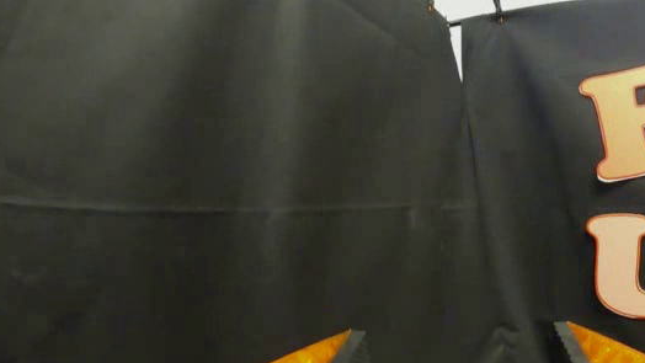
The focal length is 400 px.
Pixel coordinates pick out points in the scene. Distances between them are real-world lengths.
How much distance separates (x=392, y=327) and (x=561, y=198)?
59.6 centimetres

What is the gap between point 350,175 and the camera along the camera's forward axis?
646mm

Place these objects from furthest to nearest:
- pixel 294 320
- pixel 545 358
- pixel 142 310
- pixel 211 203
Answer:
pixel 545 358, pixel 294 320, pixel 211 203, pixel 142 310

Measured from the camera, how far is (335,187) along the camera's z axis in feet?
2.018

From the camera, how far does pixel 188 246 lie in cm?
42.1

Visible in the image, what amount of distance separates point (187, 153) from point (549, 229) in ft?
2.917

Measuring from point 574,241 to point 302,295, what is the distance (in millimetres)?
729

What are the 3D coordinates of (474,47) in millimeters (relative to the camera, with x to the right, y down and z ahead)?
(454, -480, 1093)

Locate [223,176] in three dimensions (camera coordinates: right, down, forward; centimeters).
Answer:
(-12.1, -0.5, 46.7)

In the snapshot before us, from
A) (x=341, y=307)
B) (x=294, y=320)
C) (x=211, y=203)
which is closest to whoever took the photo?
(x=211, y=203)

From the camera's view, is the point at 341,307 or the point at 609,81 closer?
the point at 341,307

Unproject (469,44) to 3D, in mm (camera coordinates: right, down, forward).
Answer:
(443, -493, 1106)

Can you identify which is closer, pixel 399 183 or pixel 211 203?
pixel 211 203

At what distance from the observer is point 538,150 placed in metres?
0.940

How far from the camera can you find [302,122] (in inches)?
22.78

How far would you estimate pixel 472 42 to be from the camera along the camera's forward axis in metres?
1.103

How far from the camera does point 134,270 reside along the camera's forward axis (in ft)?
1.200

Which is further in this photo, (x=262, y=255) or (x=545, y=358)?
(x=545, y=358)

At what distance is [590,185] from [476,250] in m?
0.363

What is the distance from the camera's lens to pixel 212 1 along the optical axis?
0.458m

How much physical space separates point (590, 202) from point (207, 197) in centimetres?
87.9

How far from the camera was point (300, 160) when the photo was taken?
56.8 cm

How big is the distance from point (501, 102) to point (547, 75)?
0.163 m
